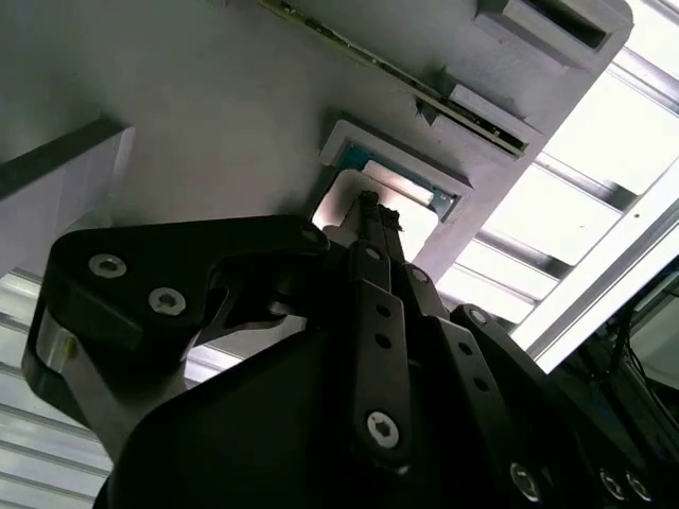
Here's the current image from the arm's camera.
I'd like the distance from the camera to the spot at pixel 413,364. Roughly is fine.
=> 9 centimetres
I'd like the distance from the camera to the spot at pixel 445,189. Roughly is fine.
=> 16 centimetres
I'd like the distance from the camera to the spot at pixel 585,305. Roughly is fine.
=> 21 centimetres
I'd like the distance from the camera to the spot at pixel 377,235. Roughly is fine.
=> 14 centimetres
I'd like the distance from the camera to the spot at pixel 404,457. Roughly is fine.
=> 6 centimetres
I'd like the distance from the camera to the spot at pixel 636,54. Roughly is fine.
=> 15 centimetres
